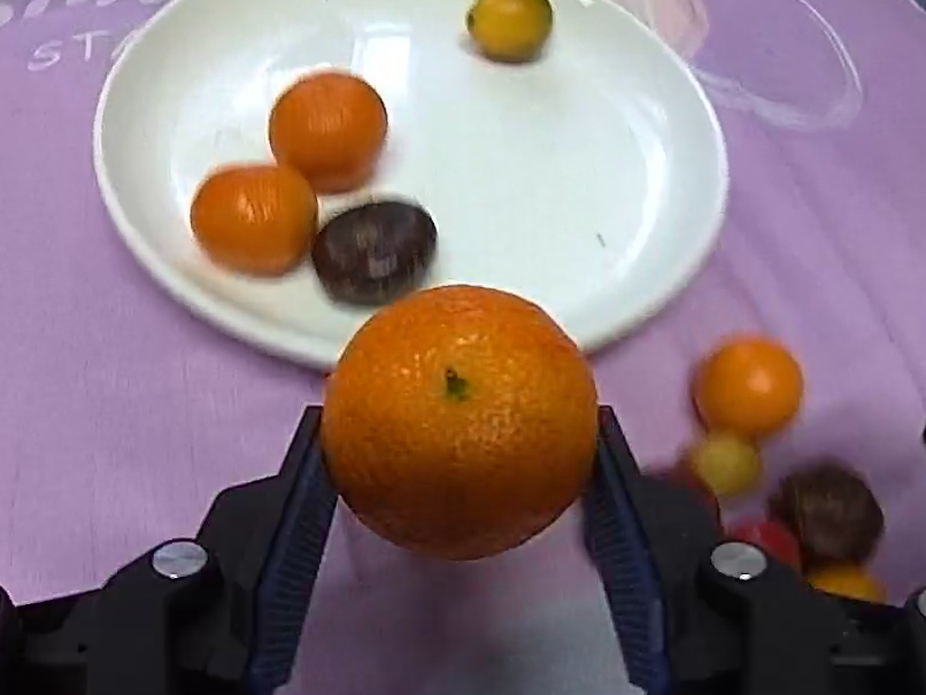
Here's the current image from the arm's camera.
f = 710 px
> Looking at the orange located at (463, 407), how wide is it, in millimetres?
42 mm, roughly.
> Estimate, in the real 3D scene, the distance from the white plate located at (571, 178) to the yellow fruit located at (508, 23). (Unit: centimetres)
8.3 cm or so.
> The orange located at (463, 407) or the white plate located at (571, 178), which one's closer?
The orange is closest.
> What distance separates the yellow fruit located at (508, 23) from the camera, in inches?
Its depth is about 12.5 in.
